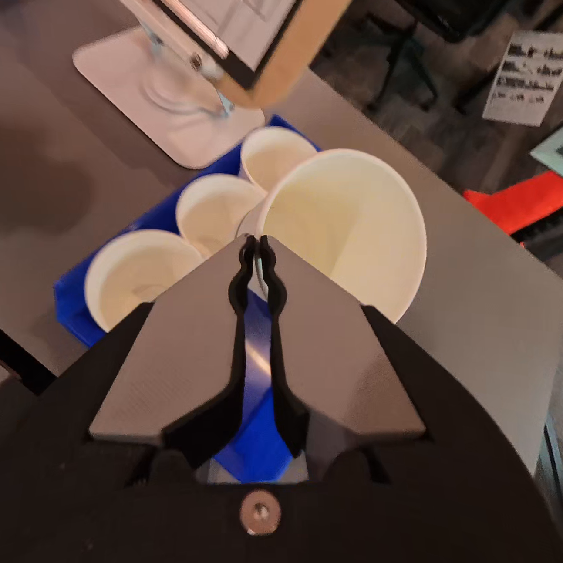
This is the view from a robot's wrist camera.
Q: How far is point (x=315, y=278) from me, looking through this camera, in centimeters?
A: I'd estimate 10.7 centimeters.
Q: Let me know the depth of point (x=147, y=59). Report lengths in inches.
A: The depth is 18.3 inches.
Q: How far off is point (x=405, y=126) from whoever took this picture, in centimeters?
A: Point (x=405, y=126) sits about 190.0 centimeters away.
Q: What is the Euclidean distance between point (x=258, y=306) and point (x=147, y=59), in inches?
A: The distance is about 14.9 inches.
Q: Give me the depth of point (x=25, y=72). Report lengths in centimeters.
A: Looks like 39.7 centimeters.
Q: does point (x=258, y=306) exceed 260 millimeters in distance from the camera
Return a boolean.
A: True
